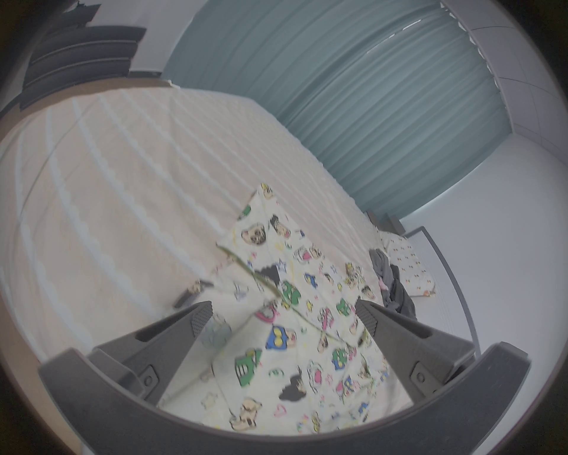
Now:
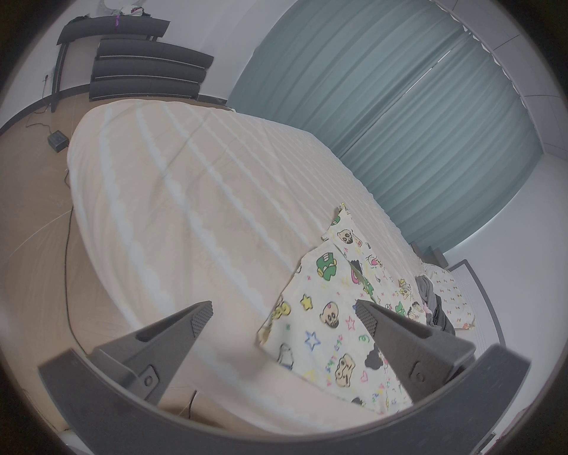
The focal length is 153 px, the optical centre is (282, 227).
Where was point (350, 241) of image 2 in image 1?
[261, 240]
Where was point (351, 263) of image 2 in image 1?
[260, 274]
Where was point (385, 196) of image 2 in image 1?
[338, 164]
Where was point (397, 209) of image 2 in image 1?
[351, 177]
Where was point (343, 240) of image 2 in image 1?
[250, 241]
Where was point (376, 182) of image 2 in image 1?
[328, 150]
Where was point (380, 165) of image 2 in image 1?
[332, 132]
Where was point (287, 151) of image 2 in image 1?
[195, 124]
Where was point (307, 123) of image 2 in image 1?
[250, 89]
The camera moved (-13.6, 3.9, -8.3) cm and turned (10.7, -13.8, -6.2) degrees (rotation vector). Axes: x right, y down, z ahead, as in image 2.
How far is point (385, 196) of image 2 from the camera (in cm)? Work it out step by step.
Match in image 1: (338, 164)
Lens distortion: too large to triangulate
Estimated depth ≈ 139.1 cm
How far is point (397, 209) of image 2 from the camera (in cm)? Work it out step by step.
Match in image 1: (351, 177)
Lens distortion: too large to triangulate
Estimated depth ≈ 138.6 cm
